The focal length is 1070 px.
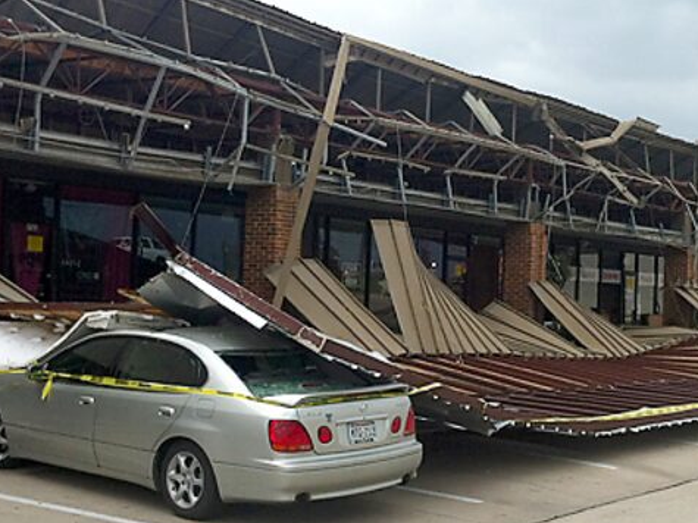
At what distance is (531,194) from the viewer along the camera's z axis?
64.8ft

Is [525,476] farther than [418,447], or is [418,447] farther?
[525,476]

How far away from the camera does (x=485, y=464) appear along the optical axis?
10916 millimetres

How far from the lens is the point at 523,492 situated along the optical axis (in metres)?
9.66

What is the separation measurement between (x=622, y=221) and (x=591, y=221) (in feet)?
9.24

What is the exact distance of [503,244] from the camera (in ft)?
67.9

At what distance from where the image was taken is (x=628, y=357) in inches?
697

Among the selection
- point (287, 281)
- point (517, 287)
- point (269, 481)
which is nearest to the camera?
point (269, 481)

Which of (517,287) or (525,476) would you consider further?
(517,287)

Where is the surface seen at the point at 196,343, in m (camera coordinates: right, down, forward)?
(-1.19, 0.64, 8.50)

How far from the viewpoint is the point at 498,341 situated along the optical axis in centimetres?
1622

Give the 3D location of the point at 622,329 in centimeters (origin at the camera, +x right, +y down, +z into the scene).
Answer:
(597, 150, 2300)

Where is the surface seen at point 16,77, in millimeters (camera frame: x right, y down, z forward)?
(-3831, -2136, 12712)

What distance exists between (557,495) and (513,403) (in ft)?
4.04

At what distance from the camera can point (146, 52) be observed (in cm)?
1178

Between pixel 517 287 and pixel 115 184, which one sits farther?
pixel 517 287

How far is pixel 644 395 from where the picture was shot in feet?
42.4

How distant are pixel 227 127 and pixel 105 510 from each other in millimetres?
6417

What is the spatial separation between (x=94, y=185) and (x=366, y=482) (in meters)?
8.57

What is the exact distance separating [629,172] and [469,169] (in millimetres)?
4787

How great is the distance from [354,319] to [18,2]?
5649 millimetres

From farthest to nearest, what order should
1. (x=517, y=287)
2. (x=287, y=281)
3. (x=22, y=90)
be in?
1. (x=517, y=287)
2. (x=287, y=281)
3. (x=22, y=90)

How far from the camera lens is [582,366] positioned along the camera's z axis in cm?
1492
